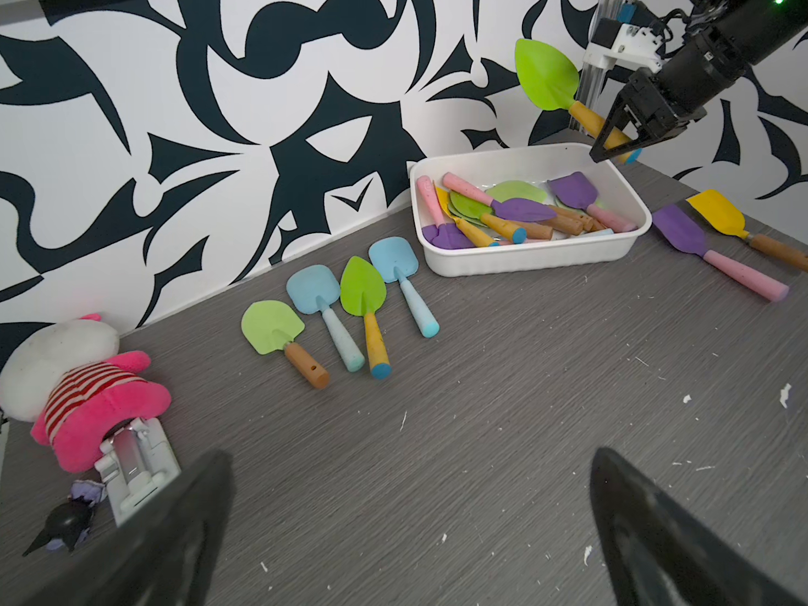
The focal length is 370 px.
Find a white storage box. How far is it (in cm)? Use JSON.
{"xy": [533, 164], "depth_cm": 71.8}
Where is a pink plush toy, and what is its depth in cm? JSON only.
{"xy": [67, 384], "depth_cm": 41.3}
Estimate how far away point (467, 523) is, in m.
0.371
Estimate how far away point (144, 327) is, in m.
0.561
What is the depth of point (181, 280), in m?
0.586
